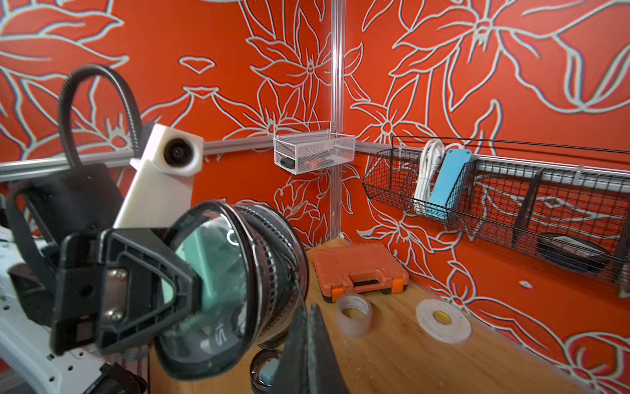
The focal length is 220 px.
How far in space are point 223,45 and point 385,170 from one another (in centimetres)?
60.1

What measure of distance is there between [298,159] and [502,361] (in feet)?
2.180

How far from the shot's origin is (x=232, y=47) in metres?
0.620

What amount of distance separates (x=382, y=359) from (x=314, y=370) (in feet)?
1.839

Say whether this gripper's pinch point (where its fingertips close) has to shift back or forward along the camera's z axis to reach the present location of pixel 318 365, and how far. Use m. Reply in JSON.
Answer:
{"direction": "back", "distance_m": 0.031}

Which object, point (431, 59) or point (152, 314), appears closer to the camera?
point (152, 314)

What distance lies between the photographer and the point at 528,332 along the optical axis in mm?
528

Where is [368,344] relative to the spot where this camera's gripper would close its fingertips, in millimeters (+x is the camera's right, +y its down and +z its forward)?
(146, 294, 439)

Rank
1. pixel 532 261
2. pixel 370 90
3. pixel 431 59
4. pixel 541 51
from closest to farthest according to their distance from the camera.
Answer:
pixel 541 51 → pixel 532 261 → pixel 431 59 → pixel 370 90

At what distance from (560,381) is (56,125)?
1.155m

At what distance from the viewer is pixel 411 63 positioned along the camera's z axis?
0.620m

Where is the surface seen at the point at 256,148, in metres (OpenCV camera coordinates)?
(-0.172, -0.135, 0.737)

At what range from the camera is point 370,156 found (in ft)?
2.652

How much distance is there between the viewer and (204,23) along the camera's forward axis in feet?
1.864

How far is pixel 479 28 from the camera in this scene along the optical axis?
0.485 meters

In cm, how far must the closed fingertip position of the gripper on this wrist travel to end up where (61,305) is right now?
13.9

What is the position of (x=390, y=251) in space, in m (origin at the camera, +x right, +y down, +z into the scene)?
(0.308, 0.206, 0.818)

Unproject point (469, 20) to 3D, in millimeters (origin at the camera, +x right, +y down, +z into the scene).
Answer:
(365, -360, 495)

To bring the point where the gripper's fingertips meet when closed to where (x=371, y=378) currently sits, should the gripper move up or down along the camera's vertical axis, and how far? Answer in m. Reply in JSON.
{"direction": "down", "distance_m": 0.317}

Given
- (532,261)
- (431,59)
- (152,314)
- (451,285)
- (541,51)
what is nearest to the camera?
(152,314)

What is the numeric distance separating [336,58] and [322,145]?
342mm

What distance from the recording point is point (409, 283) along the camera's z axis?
720 millimetres

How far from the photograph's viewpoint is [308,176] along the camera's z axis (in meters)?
0.897

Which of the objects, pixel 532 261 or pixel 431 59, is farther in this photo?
pixel 431 59

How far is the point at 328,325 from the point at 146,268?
21.97 inches

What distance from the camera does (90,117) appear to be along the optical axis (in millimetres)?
487

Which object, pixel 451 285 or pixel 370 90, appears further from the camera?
pixel 370 90
